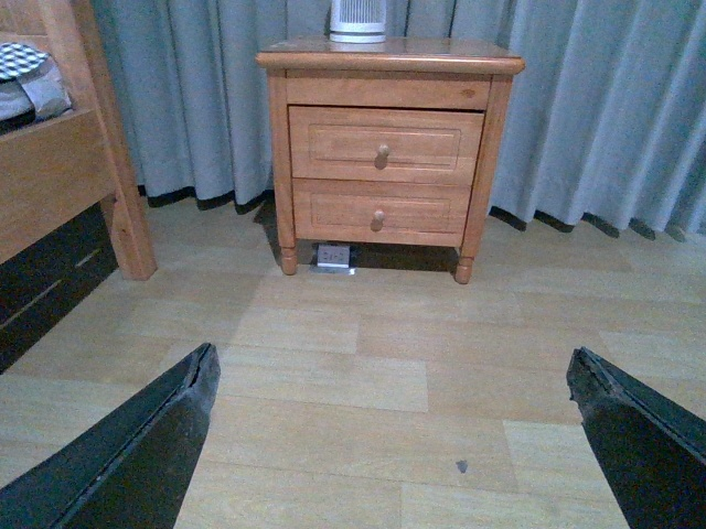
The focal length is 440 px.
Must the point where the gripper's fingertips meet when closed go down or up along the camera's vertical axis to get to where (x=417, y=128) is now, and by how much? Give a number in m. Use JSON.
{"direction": "up", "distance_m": 0.293}

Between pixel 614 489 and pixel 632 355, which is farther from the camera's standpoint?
pixel 632 355

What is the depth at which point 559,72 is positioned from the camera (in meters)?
1.014

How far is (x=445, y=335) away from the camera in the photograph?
88.3 centimetres

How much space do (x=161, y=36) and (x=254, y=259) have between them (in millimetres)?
608

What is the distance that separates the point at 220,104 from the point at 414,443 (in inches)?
37.82

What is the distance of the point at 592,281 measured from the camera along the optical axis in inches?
41.61

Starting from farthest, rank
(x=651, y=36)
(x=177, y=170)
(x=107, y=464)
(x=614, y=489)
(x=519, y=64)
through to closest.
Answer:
(x=177, y=170) → (x=651, y=36) → (x=519, y=64) → (x=614, y=489) → (x=107, y=464)

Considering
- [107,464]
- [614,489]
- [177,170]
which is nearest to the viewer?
[107,464]

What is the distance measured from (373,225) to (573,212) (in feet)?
2.014

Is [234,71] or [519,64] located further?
[234,71]

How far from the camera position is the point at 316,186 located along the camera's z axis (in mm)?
923

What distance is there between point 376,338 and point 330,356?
0.103m

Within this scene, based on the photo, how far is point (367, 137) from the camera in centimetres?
85.3

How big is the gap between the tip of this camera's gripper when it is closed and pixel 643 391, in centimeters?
5.0

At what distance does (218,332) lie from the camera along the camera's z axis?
2.876 ft

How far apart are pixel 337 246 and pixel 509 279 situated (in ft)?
1.384

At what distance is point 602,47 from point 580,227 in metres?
0.496

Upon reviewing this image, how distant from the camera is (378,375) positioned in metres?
0.785

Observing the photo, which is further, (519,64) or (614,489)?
(519,64)

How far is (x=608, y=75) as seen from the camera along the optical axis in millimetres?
1015

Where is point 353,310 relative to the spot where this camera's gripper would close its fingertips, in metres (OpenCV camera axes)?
(-0.007, 0.063, 0.844)

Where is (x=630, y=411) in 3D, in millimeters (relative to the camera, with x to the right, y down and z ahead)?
(52, 26, 81)

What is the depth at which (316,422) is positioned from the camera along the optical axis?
0.698 m

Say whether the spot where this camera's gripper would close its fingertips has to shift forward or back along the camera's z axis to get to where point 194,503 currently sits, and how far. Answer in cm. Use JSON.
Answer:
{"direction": "forward", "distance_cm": 48.2}

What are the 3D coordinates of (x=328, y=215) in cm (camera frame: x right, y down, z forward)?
(-5.3, -12.0, 95.7)

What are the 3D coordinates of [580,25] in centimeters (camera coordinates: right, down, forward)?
(51.0, -54.8, 97.5)
